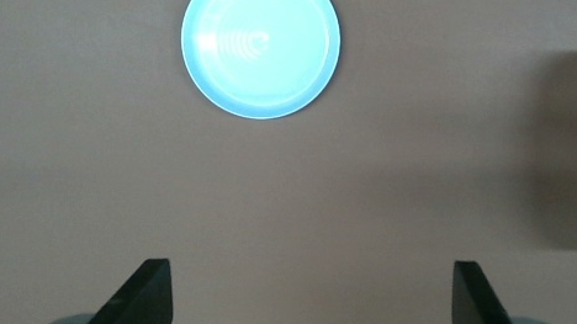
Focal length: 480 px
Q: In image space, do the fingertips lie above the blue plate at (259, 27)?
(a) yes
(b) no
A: b
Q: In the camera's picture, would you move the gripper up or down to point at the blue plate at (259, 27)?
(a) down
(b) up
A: b
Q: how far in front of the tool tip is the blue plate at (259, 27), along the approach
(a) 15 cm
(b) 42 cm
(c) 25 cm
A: b
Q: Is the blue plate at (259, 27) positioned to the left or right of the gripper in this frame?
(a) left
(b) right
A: a
